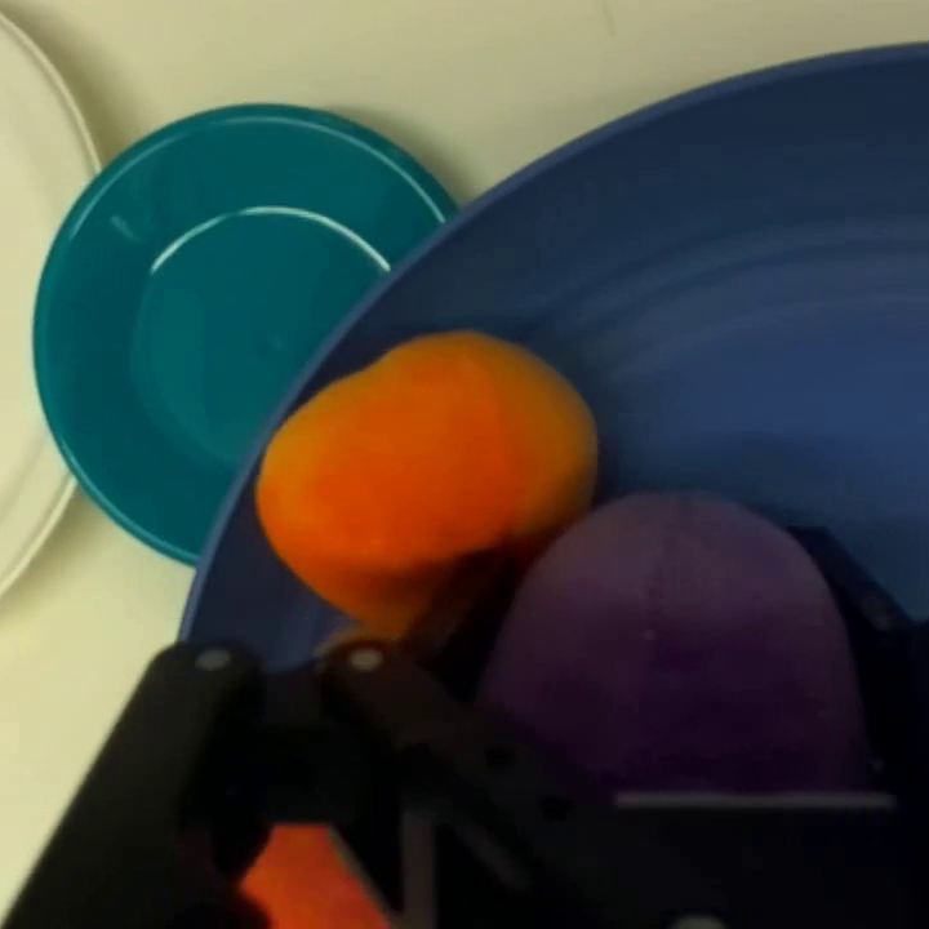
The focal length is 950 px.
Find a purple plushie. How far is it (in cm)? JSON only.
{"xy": [667, 662], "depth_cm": 12.0}
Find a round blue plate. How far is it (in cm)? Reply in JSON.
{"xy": [254, 214], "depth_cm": 20.2}
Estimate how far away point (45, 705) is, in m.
0.22
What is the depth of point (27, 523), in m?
0.21
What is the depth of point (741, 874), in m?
0.09
